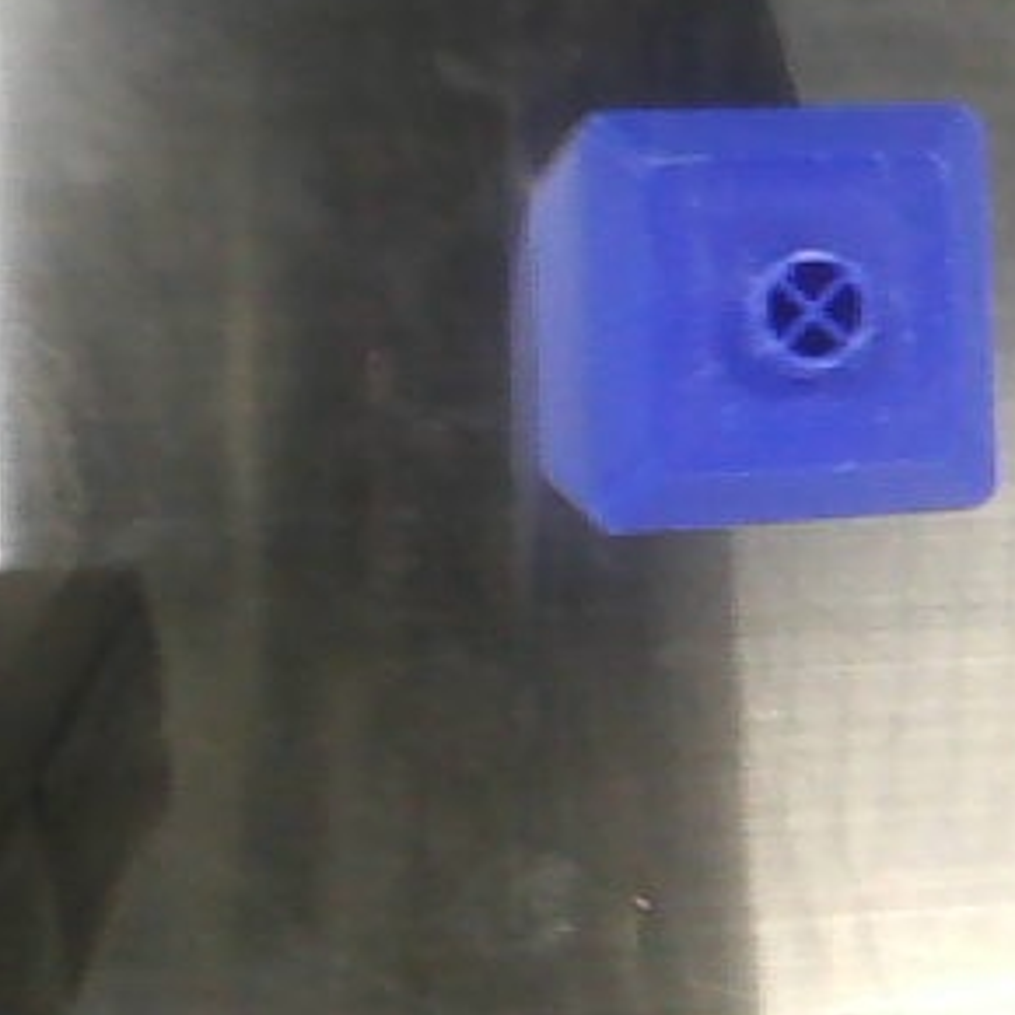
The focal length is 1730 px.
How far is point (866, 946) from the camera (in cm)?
24.9
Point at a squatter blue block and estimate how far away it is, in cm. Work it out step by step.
Pixel: (757, 281)
Edges: (754, 113), (765, 518)
Span in the image = √((765 − 754)² + (518 − 113)²) = 405 px
Actual span ≈ 4.3 cm
Depth = focal length × actual span ÷ span in the image = 1730 × 4.3 ÷ 405 = 18.4 cm
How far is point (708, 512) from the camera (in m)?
0.18
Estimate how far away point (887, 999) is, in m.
0.25
